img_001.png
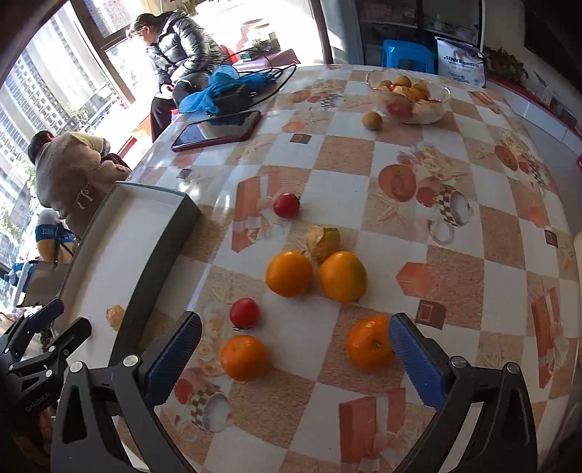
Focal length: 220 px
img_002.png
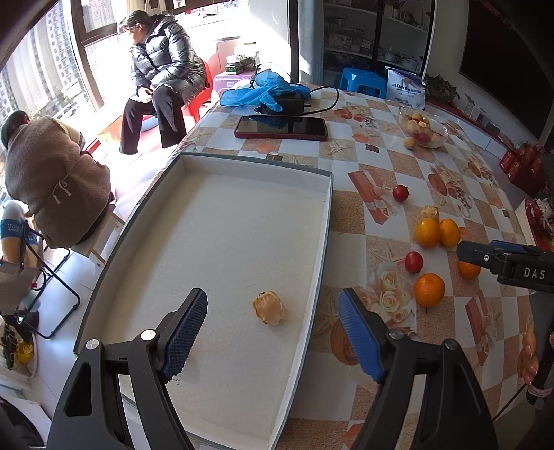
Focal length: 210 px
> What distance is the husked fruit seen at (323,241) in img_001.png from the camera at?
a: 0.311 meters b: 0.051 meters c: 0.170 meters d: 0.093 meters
c
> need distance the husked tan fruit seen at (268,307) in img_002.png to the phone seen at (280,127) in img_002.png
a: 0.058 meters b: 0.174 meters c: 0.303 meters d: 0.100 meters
c
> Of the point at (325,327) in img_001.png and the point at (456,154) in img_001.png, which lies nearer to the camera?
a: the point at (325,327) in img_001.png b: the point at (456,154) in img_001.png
a
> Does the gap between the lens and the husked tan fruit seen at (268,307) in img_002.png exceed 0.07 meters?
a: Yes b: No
a
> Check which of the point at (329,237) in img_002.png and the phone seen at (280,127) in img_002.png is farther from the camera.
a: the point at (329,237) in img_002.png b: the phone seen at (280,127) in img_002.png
b
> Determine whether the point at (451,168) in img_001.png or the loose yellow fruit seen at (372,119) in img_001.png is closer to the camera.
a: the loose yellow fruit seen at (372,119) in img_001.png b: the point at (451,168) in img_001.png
b
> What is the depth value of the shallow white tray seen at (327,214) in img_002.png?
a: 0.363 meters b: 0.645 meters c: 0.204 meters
c
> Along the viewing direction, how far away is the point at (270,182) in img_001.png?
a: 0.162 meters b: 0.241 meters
b
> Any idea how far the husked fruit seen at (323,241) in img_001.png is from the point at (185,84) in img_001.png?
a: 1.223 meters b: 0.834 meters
a
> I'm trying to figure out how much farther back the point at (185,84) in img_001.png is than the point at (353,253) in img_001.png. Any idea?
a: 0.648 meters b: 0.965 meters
a
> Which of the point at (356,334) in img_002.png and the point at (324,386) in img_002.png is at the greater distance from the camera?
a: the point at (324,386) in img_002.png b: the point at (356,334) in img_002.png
a
